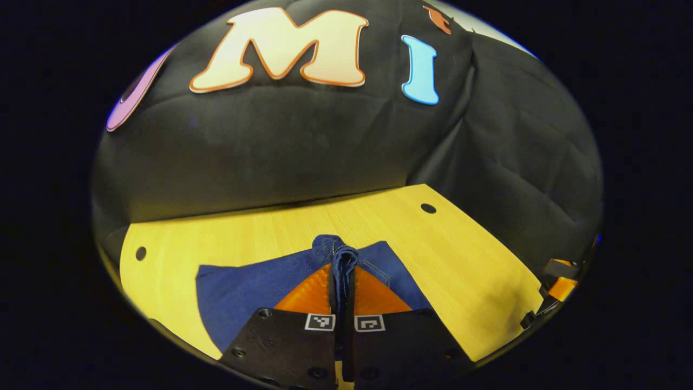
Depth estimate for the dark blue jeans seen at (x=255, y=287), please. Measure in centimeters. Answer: roughly 22.0cm
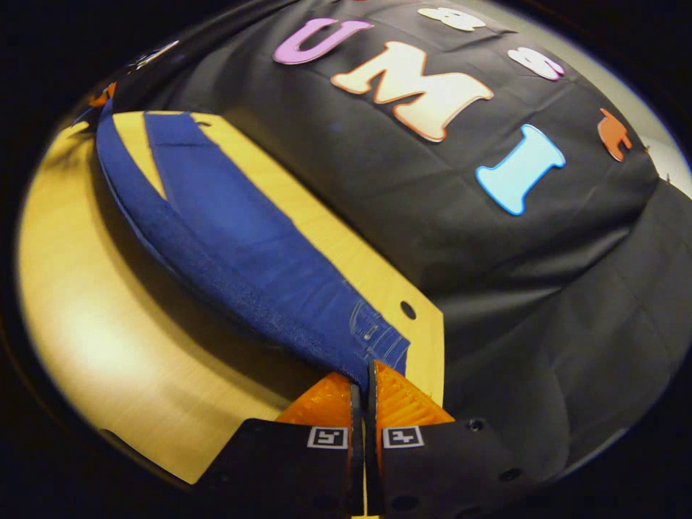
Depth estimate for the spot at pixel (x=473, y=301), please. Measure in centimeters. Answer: roughly 61.8cm
